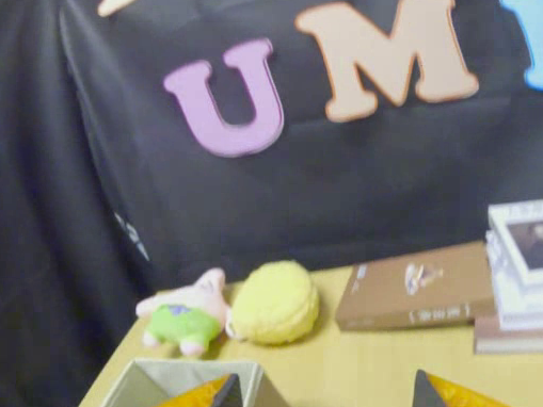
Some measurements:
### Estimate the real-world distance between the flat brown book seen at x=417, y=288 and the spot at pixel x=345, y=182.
approx. 431 mm

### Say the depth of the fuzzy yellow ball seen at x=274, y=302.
approx. 577 mm

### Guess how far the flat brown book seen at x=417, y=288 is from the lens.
approx. 538 mm

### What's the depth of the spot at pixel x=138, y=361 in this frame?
approx. 401 mm

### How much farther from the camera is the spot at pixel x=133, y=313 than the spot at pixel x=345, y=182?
approx. 143 mm

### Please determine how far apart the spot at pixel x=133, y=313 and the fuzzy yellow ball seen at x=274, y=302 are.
approx. 693 mm

